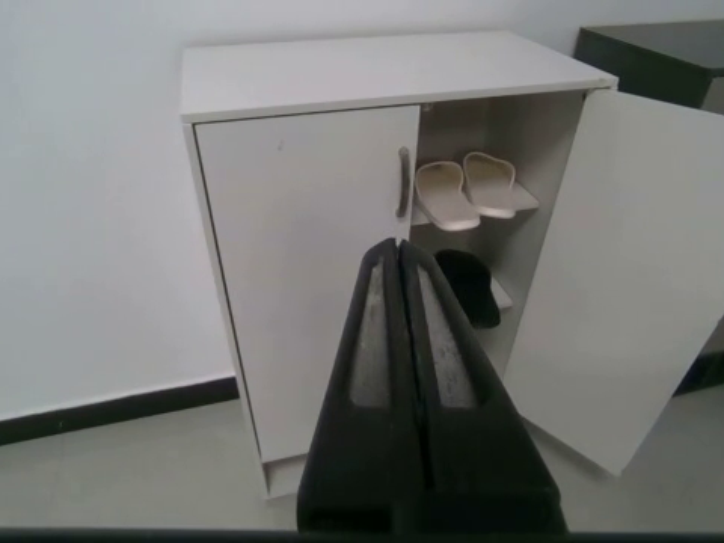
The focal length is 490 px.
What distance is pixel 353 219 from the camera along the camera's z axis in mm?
579

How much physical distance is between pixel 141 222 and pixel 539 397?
730 mm

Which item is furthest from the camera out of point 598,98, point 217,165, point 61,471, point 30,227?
point 61,471

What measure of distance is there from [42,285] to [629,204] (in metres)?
0.886

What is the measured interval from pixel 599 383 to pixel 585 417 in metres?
0.080

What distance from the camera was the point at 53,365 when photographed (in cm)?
91.1

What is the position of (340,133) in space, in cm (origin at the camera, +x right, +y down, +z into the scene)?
(-2.3, -14.2, 51.1)

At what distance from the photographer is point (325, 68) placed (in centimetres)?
57.0

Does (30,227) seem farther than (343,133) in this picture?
Yes

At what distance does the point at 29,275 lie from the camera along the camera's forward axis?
795mm

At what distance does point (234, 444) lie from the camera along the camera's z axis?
100.4 centimetres

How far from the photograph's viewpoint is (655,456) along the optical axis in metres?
1.038

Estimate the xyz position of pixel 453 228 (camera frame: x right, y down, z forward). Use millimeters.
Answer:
(120, -57, 656)

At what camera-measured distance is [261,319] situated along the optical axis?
2.051 feet

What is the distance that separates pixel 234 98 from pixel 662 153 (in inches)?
18.62

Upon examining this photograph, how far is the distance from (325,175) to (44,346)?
26.56 inches

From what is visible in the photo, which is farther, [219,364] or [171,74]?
[219,364]

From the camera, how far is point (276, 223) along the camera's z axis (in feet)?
1.807

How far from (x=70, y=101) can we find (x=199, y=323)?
43.9 centimetres

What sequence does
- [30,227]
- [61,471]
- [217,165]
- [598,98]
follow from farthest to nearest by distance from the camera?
1. [61,471]
2. [30,227]
3. [598,98]
4. [217,165]

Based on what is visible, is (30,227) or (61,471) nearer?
(30,227)

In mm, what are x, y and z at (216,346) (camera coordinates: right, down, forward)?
(-291, 149, 988)

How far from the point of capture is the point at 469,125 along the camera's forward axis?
0.858 m
